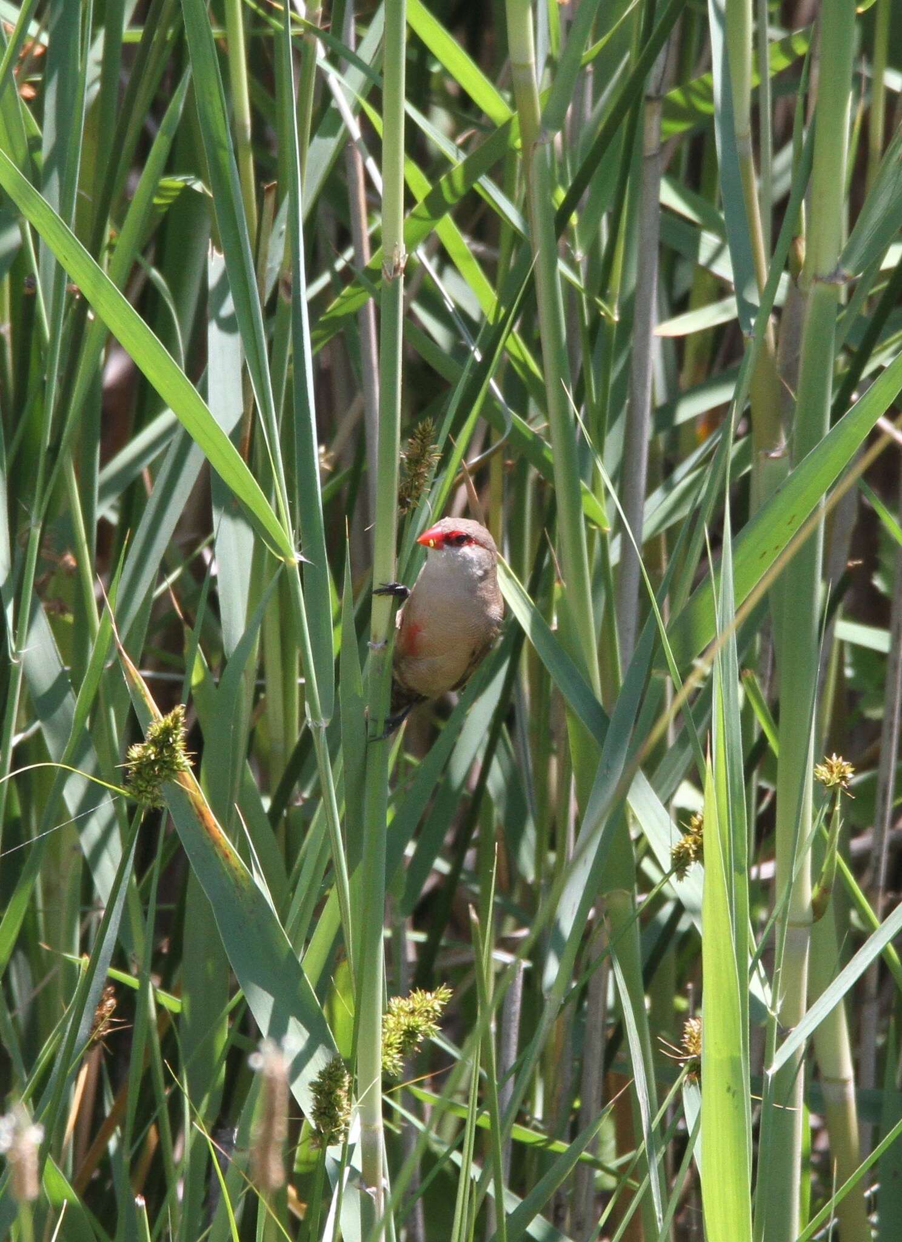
distance the small bird near (445, 615) to the vertical reed stalk near (642, 369) ... 10.2 cm.
the small bird depth estimate ... 61.1 cm.
depth of pixel (354, 737) ... 46.6 cm.
